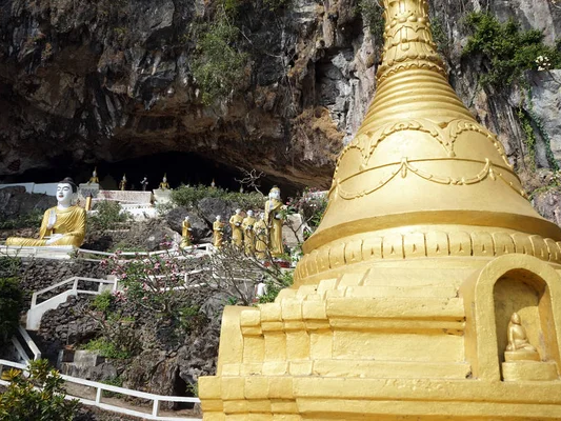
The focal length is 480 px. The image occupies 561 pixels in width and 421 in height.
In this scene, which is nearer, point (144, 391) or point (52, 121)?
point (144, 391)

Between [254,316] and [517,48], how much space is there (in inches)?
577

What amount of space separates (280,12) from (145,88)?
19.6ft

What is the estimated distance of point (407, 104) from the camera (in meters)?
3.77

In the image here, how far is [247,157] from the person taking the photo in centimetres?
2157

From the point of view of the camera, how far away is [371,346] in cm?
239

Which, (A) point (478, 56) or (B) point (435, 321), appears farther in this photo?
(A) point (478, 56)

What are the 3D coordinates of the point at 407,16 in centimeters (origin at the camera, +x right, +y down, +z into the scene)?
(110, -168, 413)

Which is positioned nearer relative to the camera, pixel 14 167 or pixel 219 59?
pixel 219 59

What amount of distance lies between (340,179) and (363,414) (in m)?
2.01

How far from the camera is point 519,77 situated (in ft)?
45.5

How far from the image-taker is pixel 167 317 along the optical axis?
34.0 feet

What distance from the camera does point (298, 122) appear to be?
61.9ft

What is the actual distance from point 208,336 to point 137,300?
9.48 ft

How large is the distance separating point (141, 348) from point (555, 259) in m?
8.74

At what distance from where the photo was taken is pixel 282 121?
19206mm

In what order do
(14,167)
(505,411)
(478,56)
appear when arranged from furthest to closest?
1. (14,167)
2. (478,56)
3. (505,411)

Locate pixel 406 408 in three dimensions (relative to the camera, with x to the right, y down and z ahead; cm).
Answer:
(56, 89, 213)

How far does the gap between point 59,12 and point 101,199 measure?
7.40m

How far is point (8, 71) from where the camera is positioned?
18.7 metres

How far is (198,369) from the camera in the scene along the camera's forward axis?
28.2ft

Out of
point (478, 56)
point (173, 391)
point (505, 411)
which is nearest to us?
point (505, 411)

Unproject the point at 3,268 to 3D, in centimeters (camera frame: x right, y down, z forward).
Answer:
(-698, 147, 1225)
